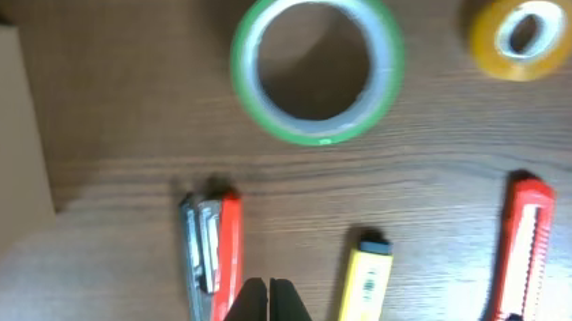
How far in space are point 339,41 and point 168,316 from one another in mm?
231

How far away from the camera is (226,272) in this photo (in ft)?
0.98

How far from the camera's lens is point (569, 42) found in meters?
0.26

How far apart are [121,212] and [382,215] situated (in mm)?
181

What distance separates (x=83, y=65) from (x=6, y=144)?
0.07 metres

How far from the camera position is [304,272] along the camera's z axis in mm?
318

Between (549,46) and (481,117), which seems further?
(481,117)

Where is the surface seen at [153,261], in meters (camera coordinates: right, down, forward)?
(-0.096, 0.073, 0.319)

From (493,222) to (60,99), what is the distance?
306 mm

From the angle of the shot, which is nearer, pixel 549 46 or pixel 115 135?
pixel 549 46

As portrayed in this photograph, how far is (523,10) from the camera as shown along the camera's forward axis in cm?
25.7

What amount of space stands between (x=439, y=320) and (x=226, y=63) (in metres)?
0.23

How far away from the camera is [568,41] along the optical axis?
259 millimetres

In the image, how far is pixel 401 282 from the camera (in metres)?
0.32

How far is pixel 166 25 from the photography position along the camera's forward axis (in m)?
0.28

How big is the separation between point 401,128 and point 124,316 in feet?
0.79

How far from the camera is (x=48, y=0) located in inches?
10.95

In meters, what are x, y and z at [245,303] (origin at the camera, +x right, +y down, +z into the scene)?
(-0.007, 0.026, 0.080)

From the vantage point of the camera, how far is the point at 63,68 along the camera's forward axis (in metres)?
0.29

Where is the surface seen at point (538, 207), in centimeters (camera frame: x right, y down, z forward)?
(16.3, 3.0, 29.2)
